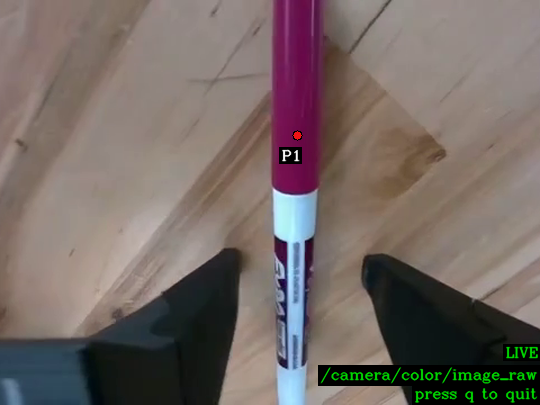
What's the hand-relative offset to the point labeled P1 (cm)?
0.7 left; 4.5 up; 3.2 back
